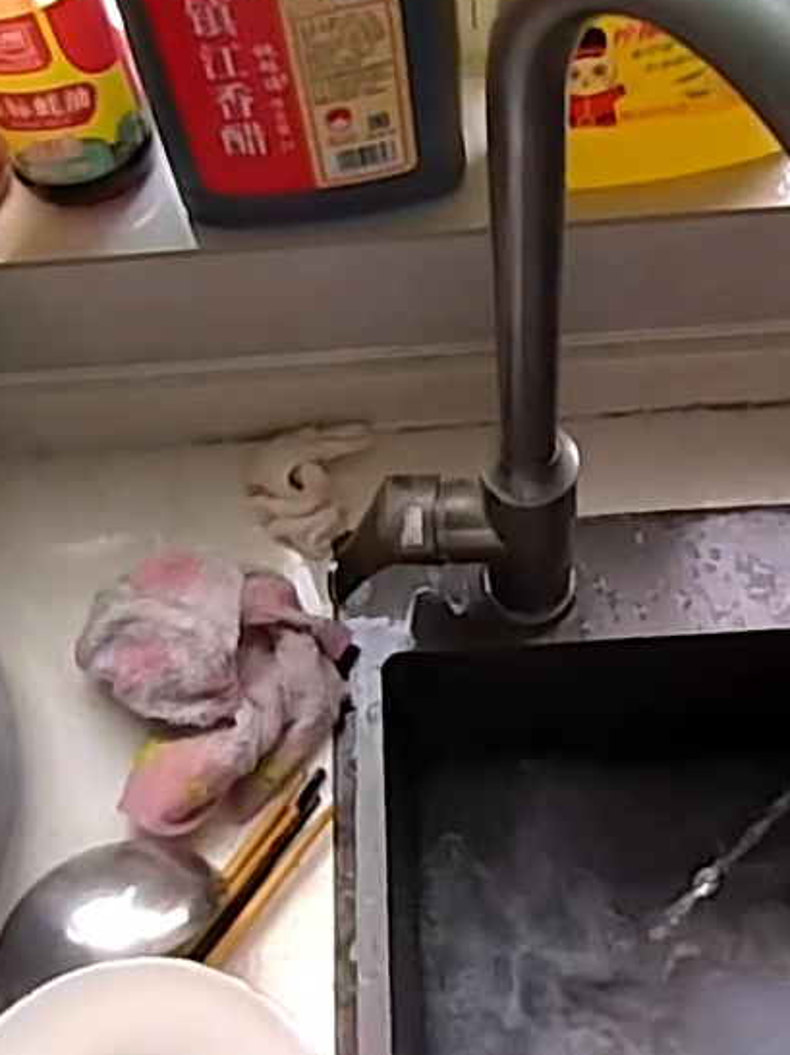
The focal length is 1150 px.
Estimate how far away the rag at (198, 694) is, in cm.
52.5
